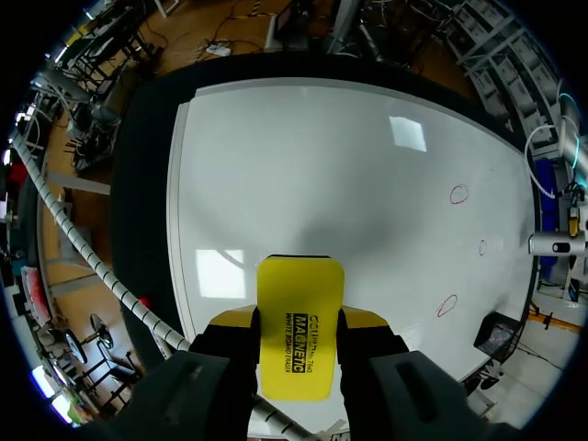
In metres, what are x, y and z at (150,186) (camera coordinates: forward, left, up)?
(0.187, 0.186, 0.049)

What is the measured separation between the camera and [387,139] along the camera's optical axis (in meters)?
0.20

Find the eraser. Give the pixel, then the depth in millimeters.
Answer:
(300,325), 95 millimeters

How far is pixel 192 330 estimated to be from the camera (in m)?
0.19

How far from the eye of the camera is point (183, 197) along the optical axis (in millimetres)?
188

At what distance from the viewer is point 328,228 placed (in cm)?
19.7

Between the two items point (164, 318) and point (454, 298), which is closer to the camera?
point (164, 318)

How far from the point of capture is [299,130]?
0.20 metres

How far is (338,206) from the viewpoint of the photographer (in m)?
0.20

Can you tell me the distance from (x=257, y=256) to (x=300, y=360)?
0.12m

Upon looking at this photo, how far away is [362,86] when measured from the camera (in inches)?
7.97

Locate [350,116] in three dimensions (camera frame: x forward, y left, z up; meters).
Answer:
(0.200, -0.062, 0.130)

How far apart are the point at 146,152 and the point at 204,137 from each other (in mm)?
95

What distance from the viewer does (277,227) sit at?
0.19 m

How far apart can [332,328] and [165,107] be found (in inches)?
12.45

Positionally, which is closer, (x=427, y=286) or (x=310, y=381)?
(x=310, y=381)

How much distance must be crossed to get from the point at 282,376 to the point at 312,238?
13.3 centimetres
